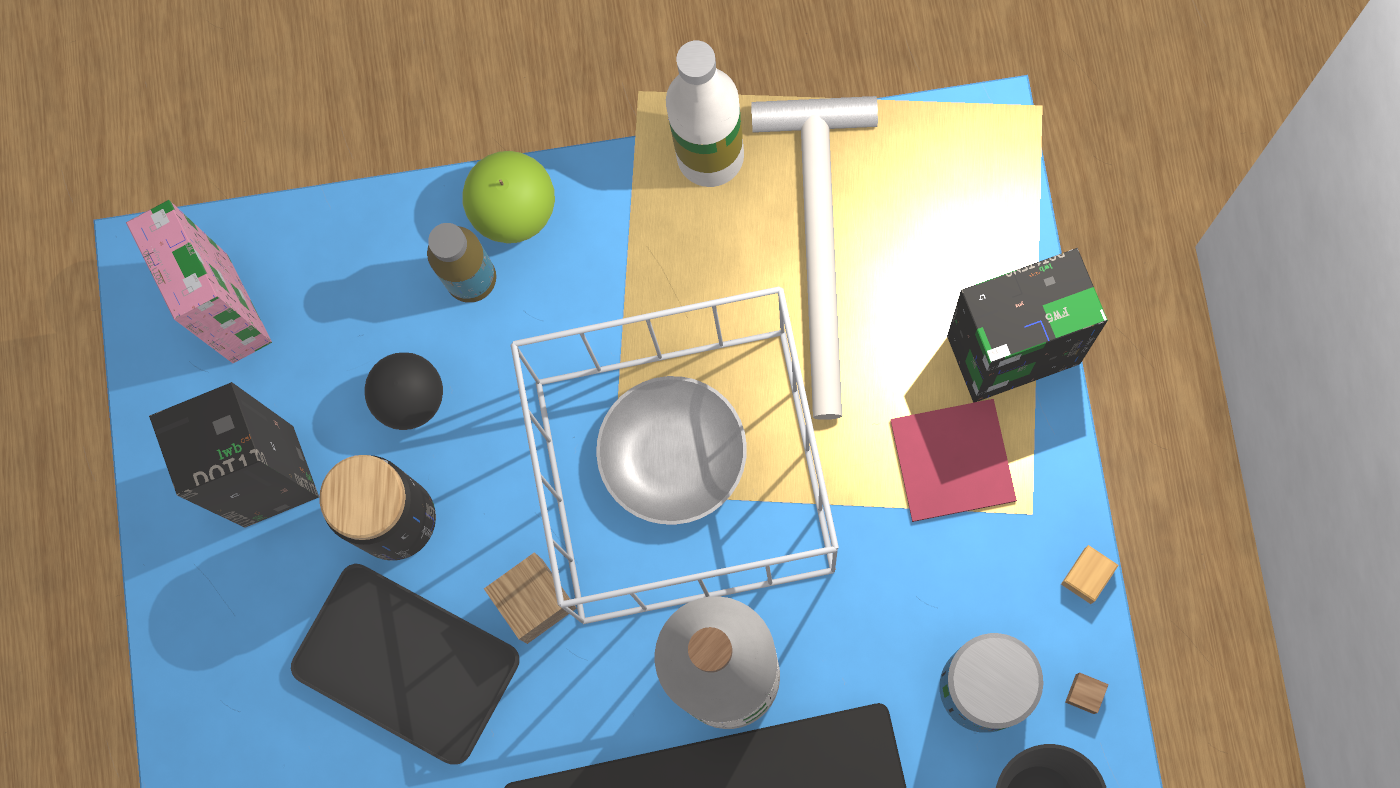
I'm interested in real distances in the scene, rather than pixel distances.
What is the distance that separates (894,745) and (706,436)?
30.5 centimetres

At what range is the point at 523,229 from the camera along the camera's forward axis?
5.500 ft

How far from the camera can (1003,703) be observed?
1.517 metres

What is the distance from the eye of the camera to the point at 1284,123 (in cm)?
201.2

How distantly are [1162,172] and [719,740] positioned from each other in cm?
119.2

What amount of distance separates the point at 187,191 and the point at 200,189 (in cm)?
1.7

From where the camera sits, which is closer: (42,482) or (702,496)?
(702,496)

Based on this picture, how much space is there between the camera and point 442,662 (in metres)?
1.654

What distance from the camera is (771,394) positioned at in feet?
5.537

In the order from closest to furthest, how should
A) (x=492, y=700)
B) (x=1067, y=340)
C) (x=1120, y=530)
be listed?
(x=1067, y=340)
(x=492, y=700)
(x=1120, y=530)

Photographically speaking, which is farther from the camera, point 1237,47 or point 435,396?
point 1237,47

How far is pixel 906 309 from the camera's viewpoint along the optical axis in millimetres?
1696

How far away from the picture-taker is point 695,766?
1617mm

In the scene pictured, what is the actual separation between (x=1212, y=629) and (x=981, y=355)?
0.972 meters

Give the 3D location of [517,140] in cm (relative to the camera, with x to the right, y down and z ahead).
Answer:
(-23.8, -33.1, 255.0)

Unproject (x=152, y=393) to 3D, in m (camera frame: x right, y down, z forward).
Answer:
(-0.482, 0.000, 1.719)

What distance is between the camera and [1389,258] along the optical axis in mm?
1756
